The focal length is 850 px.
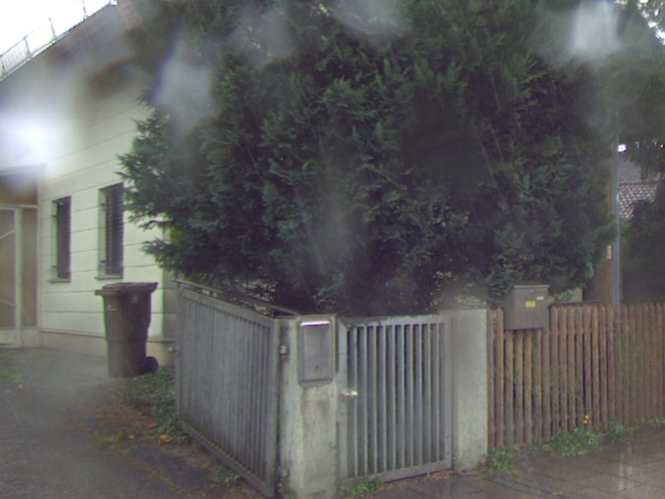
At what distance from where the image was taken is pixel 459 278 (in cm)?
668

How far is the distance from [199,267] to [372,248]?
1.57m

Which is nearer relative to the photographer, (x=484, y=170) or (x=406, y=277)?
(x=484, y=170)

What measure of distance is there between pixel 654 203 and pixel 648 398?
7.88 m

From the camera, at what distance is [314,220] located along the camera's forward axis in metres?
5.94

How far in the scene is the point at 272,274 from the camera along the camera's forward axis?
7136mm

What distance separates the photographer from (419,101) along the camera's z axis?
559 centimetres

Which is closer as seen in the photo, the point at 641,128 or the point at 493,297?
the point at 493,297

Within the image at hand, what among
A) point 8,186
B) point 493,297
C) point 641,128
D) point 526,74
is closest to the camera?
point 526,74

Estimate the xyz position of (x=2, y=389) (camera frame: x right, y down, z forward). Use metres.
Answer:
(-2.96, 1.23, 8.17)

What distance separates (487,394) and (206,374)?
2220 mm

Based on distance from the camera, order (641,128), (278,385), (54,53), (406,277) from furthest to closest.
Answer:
1. (641,128)
2. (54,53)
3. (406,277)
4. (278,385)

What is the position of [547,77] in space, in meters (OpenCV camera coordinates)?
(1.52, -1.17, 5.84)

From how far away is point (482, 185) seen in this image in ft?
20.5

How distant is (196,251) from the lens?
707 cm

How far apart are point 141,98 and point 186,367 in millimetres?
2055

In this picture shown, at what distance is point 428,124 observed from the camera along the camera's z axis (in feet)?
18.4

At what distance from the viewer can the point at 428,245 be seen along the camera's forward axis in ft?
19.6

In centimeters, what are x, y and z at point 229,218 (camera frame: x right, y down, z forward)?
(-78, -23, 675)

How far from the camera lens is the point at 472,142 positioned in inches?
227

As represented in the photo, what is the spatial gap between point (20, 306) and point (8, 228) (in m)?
1.12

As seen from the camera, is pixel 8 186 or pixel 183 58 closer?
pixel 183 58

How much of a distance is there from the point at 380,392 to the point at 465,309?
1.06m
